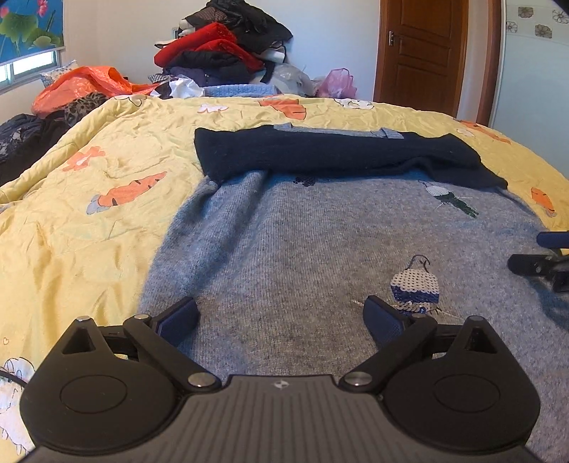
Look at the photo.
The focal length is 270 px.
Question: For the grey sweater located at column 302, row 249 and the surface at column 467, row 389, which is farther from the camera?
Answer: the grey sweater located at column 302, row 249

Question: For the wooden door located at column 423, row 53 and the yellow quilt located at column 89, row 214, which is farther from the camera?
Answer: the wooden door

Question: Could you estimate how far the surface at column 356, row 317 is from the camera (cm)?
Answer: 13.5 centimeters

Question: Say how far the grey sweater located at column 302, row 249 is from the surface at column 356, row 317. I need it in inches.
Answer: 2.4 inches

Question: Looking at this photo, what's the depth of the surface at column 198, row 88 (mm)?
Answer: 696 millimeters

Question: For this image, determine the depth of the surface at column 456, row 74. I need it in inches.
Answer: 67.9 inches

